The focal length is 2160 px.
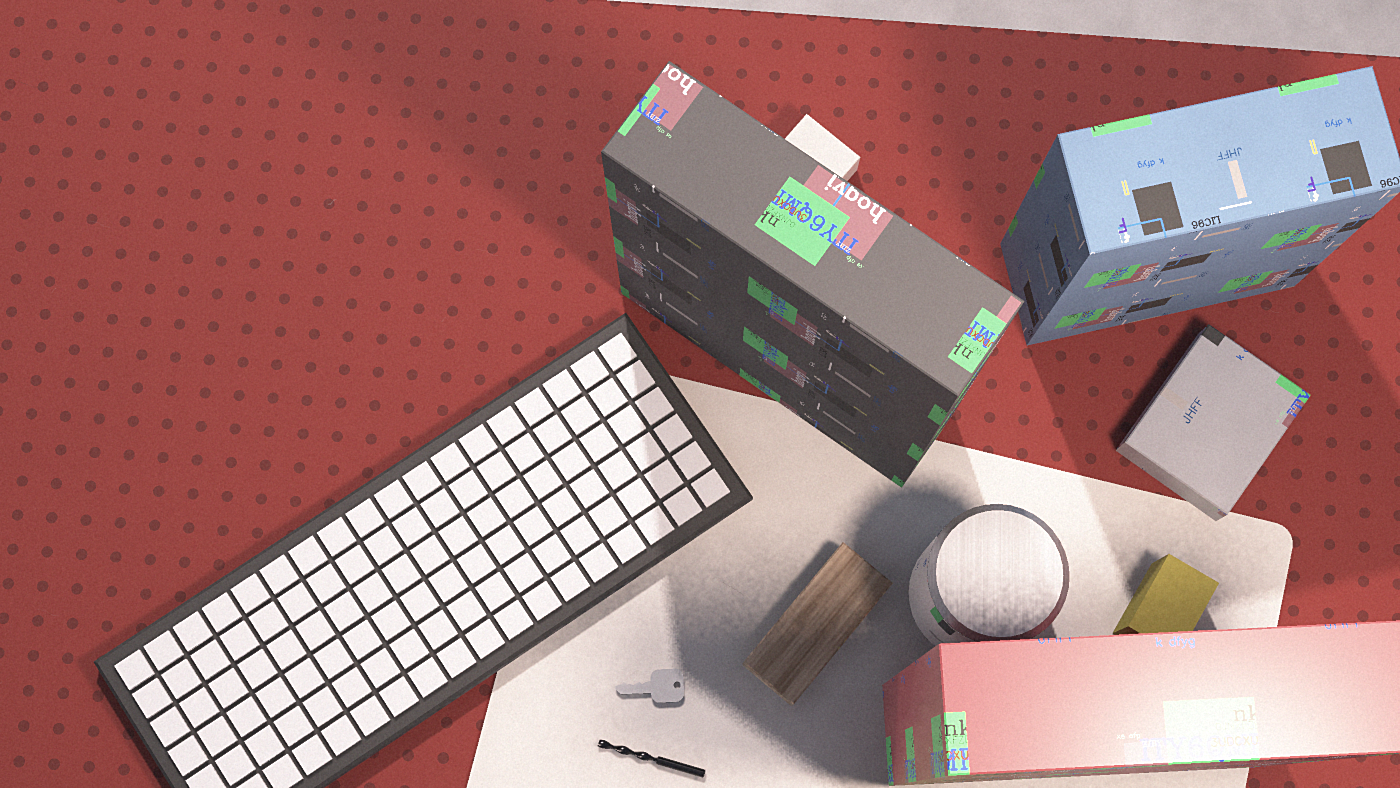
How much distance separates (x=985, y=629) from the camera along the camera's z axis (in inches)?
43.88

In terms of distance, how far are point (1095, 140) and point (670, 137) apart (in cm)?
22.0

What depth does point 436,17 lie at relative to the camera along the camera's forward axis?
1297mm

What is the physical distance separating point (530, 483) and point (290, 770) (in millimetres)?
206

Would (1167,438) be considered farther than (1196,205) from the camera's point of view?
Yes

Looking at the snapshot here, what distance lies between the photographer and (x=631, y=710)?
1215 millimetres

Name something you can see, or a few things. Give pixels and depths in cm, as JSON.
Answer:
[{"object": "block", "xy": [1167, 599], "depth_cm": 118.1}]

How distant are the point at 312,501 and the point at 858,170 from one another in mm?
373

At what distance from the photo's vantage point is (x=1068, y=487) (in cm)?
124.0

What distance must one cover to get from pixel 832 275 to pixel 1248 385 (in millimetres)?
350

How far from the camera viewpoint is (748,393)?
1252 mm

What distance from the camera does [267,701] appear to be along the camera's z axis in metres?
1.20

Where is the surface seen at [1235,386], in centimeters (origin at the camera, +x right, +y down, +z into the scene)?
(30.3, -0.4, 122.2)

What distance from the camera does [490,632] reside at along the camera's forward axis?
120.7 cm

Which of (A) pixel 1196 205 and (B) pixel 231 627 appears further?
(B) pixel 231 627

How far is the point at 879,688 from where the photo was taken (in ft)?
4.00

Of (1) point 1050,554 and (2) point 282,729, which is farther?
(2) point 282,729

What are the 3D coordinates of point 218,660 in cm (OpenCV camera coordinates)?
(-26.8, 14.8, 120.4)
